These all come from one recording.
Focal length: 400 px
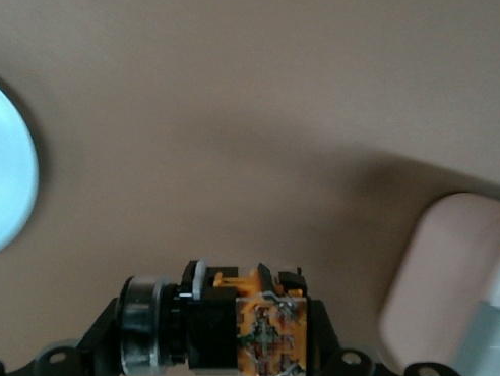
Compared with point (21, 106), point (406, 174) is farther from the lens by 3.3 in.
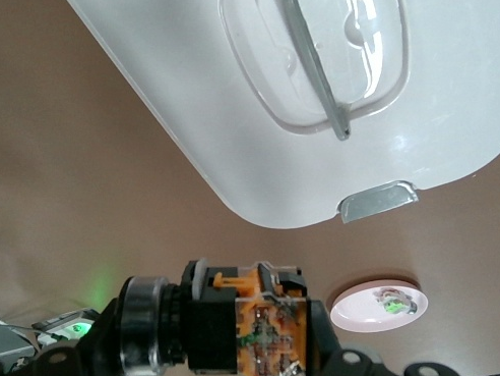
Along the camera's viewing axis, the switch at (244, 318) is 5.2 in out.
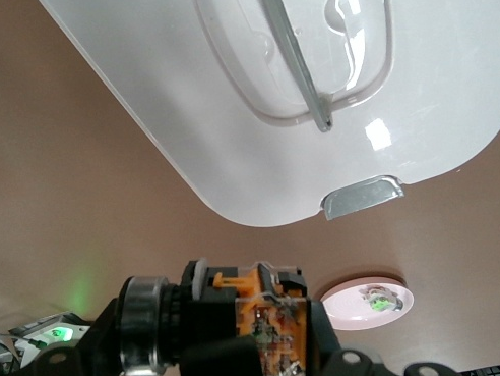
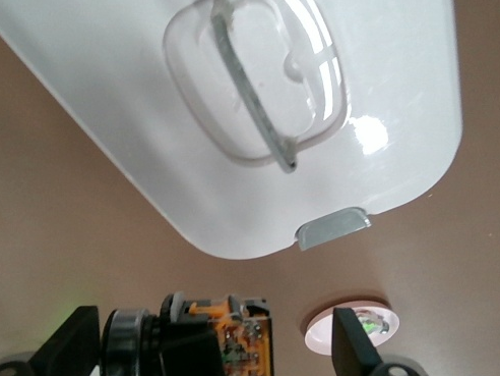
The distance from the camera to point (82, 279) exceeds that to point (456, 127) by 12.6 in.
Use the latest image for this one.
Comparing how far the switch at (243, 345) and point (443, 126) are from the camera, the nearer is the switch at (243, 345).
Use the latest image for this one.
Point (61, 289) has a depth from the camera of 24.0 in.
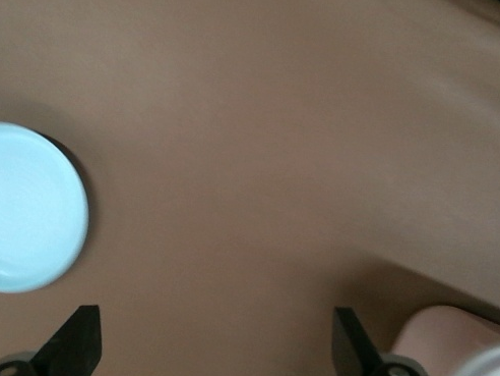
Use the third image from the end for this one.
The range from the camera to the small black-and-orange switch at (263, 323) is 5.2 in.
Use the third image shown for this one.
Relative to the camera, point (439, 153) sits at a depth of 11.3 in.
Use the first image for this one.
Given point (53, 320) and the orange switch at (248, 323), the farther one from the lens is point (53, 320).
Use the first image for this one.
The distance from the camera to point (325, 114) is 14.8 in.
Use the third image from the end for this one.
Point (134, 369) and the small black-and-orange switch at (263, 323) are 1.8 in apart.
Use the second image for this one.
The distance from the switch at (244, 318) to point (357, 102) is 7.1 in.
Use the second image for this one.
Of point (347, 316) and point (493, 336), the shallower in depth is point (347, 316).
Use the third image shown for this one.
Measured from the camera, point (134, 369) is 5.1 in away.
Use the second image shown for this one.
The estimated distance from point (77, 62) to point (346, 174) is 11.4 in.
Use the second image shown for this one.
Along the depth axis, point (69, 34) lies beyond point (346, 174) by 2.6 in.
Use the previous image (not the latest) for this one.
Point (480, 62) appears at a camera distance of 16.4 in.
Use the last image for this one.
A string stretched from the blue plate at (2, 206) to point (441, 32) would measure 20.5 in.
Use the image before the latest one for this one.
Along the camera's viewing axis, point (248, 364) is 6.6 in out.
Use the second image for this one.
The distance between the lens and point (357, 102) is 10.4 in.
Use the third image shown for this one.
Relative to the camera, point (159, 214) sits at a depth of 21.7 in.
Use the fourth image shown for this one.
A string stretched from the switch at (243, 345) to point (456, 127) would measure 8.5 in.
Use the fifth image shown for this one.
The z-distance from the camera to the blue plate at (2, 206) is 17.1 in.
